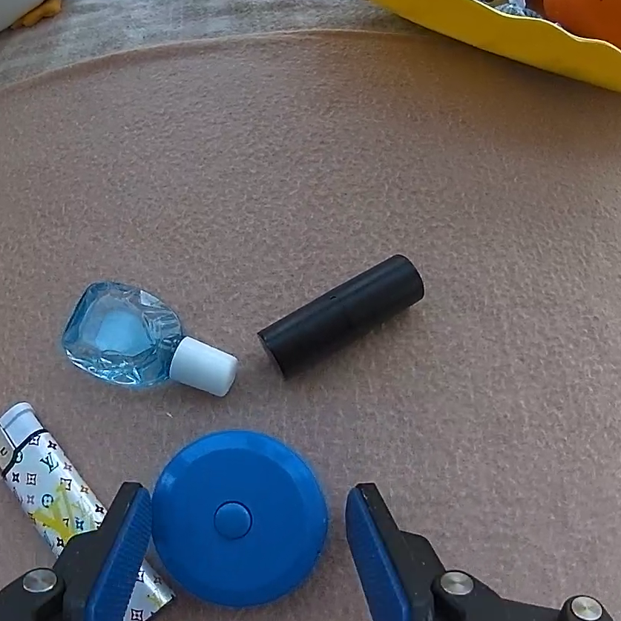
Suppose the round blue tape measure near x=238, y=501 got nudged directly away from the black cylinder near x=378, y=293. Would it move to the left or right in the image?
Left.

From the camera's viewpoint, should the patterned lighter near x=53, y=494 be moved right or left to close the sideways gap to the round blue tape measure near x=238, y=501?
Right.

If this photo were turned upside down, which would then appear lower in it: the patterned lighter near x=53, y=494 or the black cylinder near x=378, y=293?
The black cylinder.

Filling the blank in 'the patterned lighter near x=53, y=494 is to the ___ of the black cylinder near x=378, y=293', which word makes it true, right or left?
Left.

If the yellow tray near x=535, y=42 were slid straight up to the top edge of the photo, would it still be in the left half?
No.

